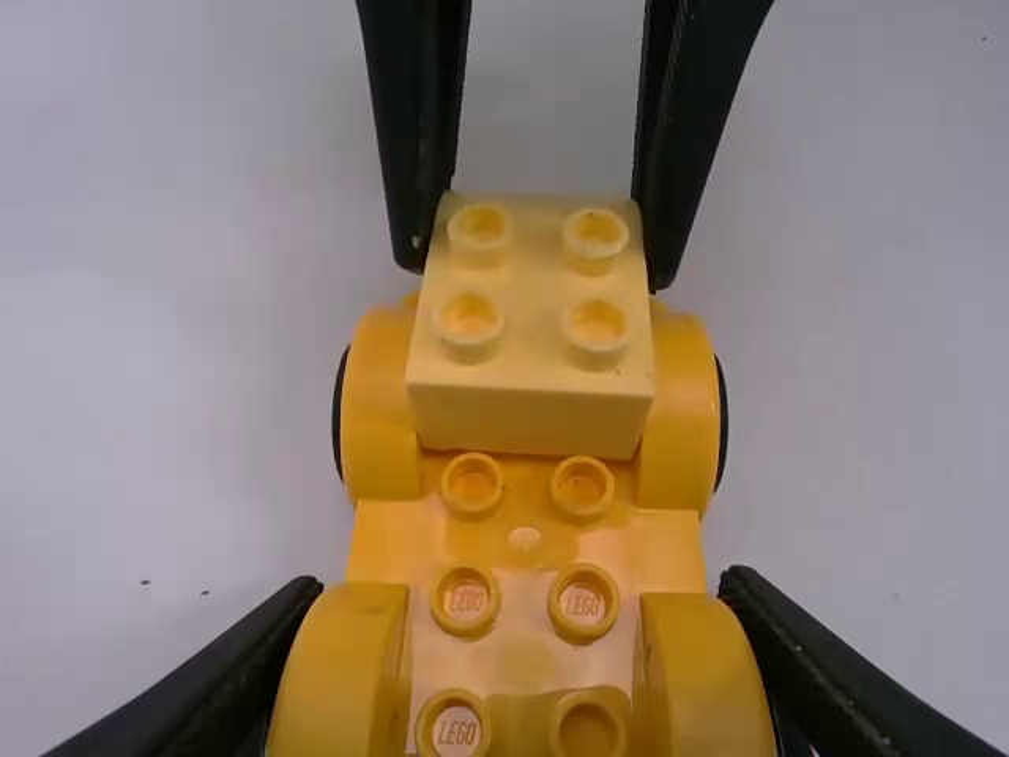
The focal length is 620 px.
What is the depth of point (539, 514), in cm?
9.0
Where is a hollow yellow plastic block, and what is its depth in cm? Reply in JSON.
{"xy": [530, 361], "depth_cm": 8.0}
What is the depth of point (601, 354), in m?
0.078
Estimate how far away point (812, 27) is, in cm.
19.9
